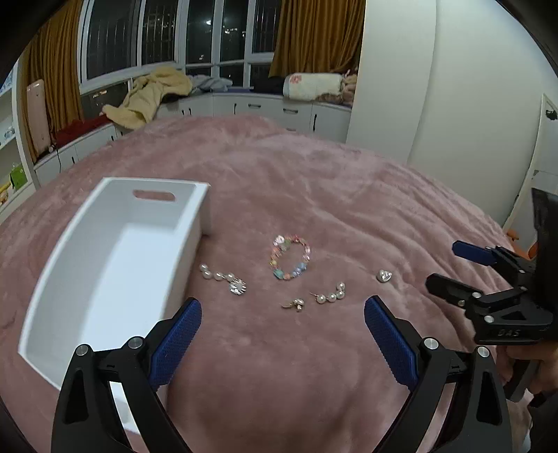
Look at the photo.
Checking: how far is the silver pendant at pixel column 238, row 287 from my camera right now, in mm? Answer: 274 millimetres
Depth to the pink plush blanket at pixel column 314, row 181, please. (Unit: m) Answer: 0.482 metres
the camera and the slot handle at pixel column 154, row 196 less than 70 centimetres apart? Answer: Yes
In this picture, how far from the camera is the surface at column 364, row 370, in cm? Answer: 19.6 centimetres
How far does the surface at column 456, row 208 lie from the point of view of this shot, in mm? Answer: 444 millimetres
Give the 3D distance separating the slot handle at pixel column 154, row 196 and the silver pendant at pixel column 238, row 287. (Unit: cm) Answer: 19.4 centimetres
